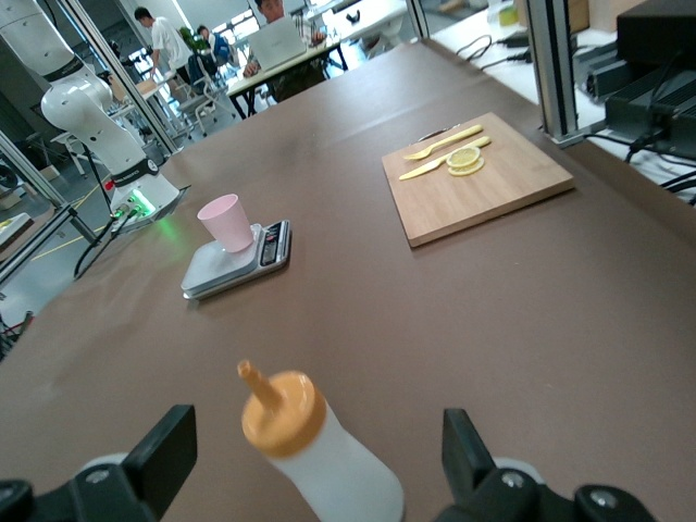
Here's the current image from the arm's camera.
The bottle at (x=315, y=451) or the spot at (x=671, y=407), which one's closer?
bottle at (x=315, y=451)
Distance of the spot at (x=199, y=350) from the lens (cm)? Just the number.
63.0
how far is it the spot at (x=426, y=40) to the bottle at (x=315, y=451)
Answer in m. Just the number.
1.698
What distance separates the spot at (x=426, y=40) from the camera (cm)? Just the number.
161.5
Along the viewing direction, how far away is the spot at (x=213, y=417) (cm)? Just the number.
51.1
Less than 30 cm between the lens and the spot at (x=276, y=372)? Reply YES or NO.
NO
